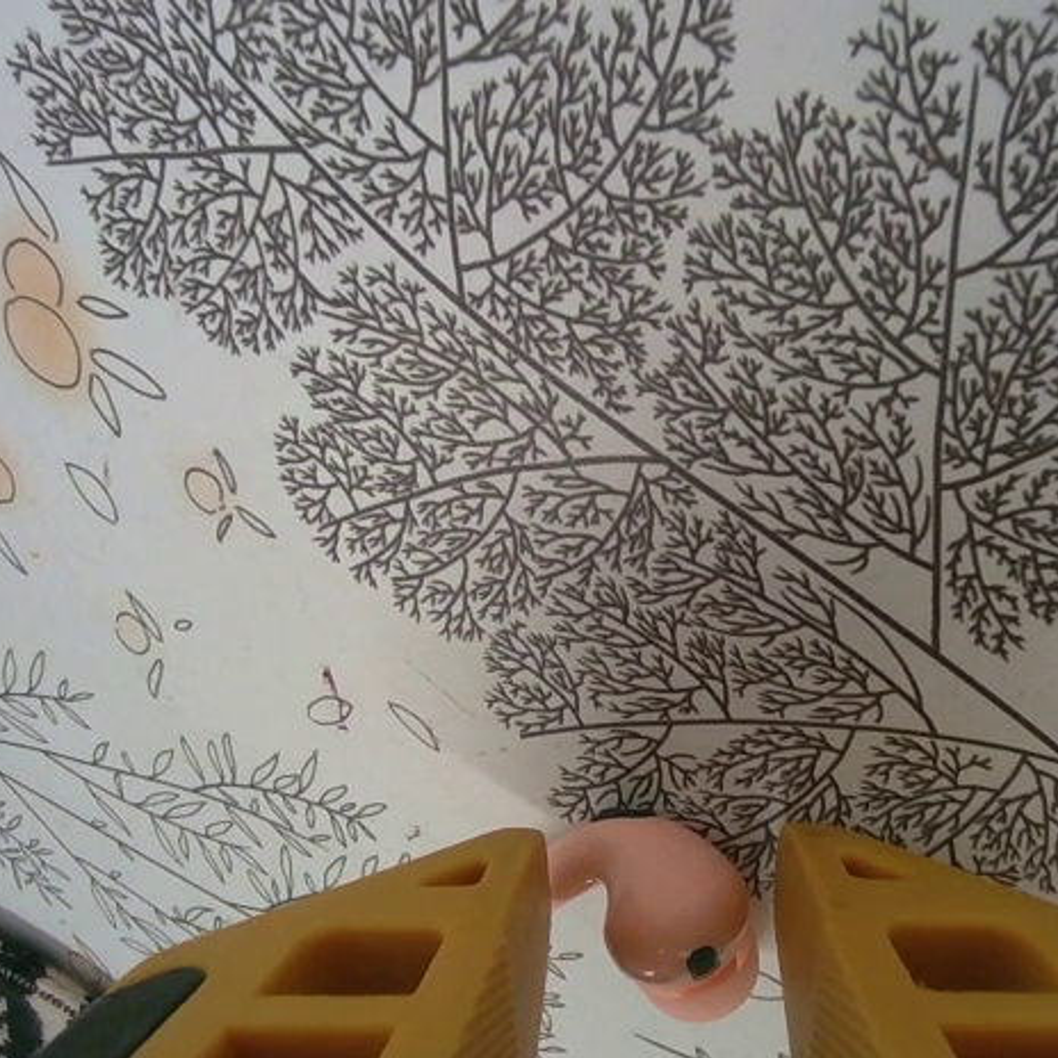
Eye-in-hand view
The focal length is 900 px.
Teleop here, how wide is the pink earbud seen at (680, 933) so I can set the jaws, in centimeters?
Maybe 1.5cm.
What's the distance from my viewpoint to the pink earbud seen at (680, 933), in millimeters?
87mm or so.
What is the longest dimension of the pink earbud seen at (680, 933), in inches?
That's around 1.0in.
